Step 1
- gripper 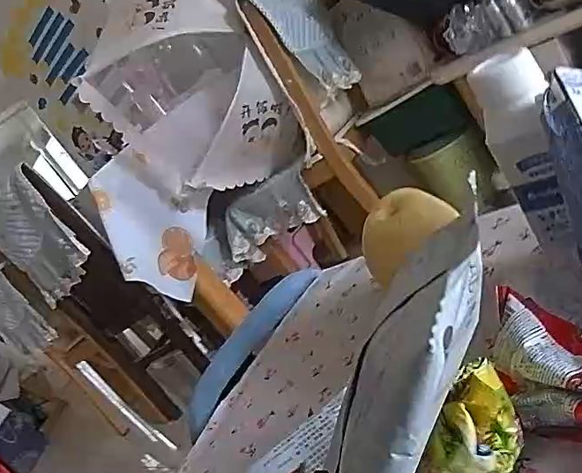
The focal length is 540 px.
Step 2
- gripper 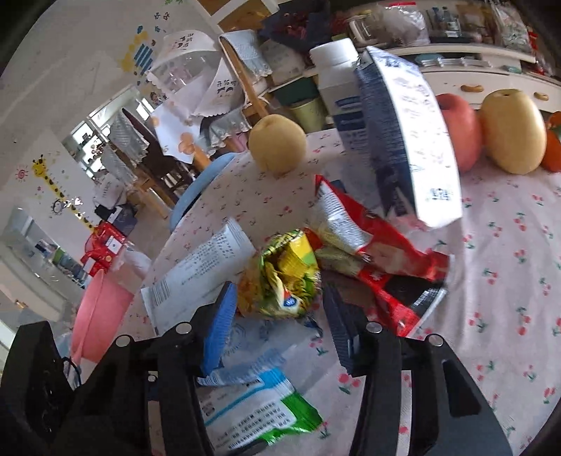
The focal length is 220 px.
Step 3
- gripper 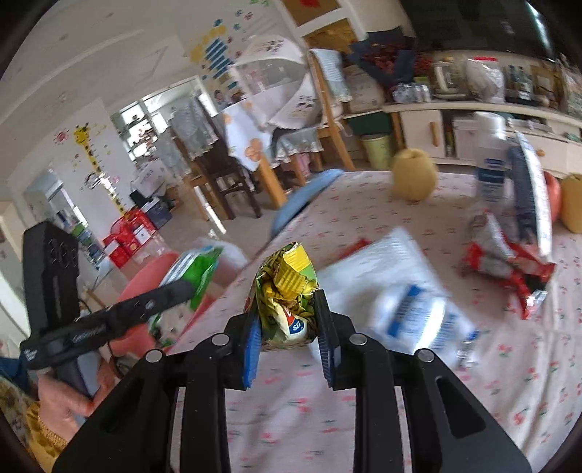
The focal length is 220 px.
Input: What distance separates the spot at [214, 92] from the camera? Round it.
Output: About 7 ft
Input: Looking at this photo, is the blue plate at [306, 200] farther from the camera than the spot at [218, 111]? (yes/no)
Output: No
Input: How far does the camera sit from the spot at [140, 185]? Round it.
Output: About 8 ft
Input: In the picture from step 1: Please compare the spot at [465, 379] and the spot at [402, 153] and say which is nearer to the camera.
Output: The spot at [465, 379]
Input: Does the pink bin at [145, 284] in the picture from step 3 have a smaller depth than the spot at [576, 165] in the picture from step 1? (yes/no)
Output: No
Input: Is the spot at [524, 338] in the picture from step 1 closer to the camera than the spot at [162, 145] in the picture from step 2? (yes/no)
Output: Yes
